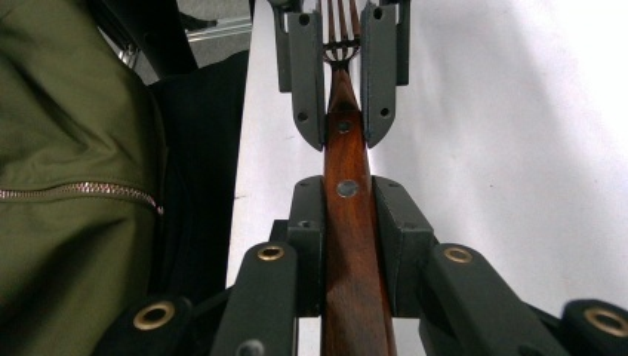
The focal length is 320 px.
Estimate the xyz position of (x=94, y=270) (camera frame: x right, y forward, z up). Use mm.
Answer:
(-127, 185, -54)

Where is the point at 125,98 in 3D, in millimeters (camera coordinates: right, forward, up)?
(-125, 212, 53)

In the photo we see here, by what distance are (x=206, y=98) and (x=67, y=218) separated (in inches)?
5.75

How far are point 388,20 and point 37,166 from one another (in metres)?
0.215

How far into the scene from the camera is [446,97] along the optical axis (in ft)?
0.590

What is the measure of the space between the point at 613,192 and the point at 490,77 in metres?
0.080

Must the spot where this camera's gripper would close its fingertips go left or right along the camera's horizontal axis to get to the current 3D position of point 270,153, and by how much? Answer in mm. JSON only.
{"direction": "left", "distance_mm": 34}

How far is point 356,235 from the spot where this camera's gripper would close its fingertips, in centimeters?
4.0

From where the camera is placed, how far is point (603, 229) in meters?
0.138

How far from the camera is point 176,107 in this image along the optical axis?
0.284m

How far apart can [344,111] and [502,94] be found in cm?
12.0

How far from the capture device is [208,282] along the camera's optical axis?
9.26 inches

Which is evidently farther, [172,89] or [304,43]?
[172,89]

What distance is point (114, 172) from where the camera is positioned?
0.195m

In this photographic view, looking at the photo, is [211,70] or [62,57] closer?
[62,57]

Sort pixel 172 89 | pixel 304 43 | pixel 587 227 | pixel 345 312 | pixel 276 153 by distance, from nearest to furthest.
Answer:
pixel 345 312 < pixel 304 43 < pixel 587 227 < pixel 276 153 < pixel 172 89

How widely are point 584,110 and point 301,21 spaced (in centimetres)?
15.9

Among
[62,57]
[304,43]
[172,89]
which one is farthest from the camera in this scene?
[172,89]

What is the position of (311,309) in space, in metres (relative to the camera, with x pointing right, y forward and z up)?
(0.000, 0.068, -0.028)

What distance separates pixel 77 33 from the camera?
214mm

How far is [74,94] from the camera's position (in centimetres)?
20.1

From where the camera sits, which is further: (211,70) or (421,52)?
(211,70)

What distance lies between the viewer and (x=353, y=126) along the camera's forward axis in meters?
0.098

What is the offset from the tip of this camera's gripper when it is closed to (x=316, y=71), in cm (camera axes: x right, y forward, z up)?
(-0.8, -1.6, 3.8)

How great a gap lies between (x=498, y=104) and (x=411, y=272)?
144 mm

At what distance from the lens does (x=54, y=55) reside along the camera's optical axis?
20.6 centimetres

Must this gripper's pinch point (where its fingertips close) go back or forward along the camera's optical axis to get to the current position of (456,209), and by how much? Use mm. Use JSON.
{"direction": "forward", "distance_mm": 41}
